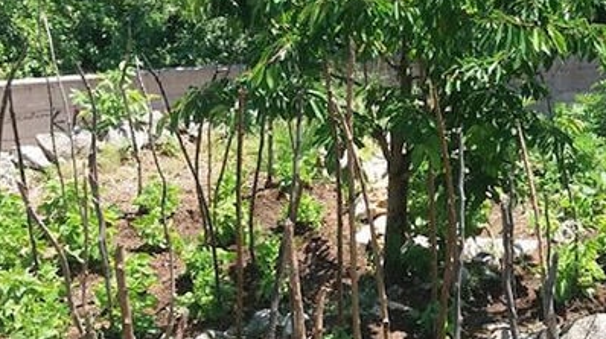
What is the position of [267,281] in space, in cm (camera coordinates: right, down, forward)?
(-21, 68, 616)

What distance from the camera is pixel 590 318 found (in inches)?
216

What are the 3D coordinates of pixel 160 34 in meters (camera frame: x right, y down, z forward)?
(-1.90, -1.83, 13.91)

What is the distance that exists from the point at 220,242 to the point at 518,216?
88.0 inches

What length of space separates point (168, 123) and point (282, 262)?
3.01 m

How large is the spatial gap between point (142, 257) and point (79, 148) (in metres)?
3.59

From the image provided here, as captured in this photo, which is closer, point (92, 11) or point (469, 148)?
point (469, 148)

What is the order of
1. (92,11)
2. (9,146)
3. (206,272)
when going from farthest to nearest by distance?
(92,11) > (9,146) > (206,272)

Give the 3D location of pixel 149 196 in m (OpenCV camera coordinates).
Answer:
(-1.12, 0.20, 7.61)

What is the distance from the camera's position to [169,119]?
18.5 feet

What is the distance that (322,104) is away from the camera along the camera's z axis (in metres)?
5.32

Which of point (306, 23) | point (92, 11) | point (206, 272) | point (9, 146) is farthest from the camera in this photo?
point (92, 11)

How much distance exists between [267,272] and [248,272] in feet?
1.13

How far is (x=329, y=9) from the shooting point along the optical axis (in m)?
4.74

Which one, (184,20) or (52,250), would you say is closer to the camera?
(52,250)

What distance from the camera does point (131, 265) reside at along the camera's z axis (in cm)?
633

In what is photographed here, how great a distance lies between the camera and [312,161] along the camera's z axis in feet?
25.5

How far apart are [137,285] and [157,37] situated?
823cm

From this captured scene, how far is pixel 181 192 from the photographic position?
27.2 feet

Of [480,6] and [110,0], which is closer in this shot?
[480,6]

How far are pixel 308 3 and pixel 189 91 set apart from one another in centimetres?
122

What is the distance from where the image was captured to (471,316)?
585 centimetres

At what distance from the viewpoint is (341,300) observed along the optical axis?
5.06 metres
